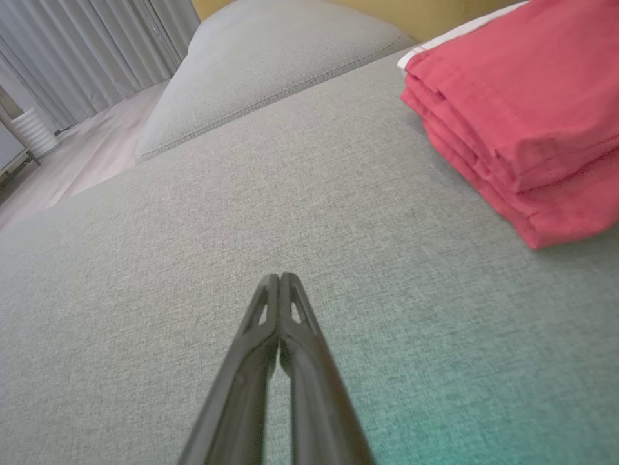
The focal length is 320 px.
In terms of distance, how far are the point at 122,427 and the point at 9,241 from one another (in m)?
0.342

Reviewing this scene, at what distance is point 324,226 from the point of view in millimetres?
178

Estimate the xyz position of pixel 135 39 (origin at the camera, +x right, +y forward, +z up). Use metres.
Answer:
(-1.696, 3.033, 1.882)

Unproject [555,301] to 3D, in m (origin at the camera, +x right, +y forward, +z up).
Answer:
(0.090, 0.122, -0.026)

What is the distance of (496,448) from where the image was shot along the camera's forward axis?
0.097 meters

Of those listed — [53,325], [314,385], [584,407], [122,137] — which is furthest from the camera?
[122,137]

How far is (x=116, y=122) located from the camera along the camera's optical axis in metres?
2.604

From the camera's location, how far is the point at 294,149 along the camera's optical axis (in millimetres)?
249

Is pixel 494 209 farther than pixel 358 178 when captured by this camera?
No

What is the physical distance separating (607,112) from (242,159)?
8.54 inches

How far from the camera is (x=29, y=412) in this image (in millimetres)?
144

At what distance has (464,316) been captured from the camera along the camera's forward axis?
0.127 meters

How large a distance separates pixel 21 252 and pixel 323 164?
0.311 metres

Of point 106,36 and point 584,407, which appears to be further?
point 106,36

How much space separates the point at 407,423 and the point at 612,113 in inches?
5.00

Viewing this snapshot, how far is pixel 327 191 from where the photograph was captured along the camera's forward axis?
7.83 inches

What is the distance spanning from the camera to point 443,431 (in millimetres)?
104

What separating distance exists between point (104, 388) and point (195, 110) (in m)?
0.532

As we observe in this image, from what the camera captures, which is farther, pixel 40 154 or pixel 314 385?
pixel 40 154

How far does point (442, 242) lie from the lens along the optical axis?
15.2 cm

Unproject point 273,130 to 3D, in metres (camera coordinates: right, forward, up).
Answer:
(-0.033, 0.295, 0.093)

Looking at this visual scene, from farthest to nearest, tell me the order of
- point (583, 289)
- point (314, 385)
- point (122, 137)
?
point (122, 137) > point (583, 289) > point (314, 385)

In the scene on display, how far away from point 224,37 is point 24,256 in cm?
92.1
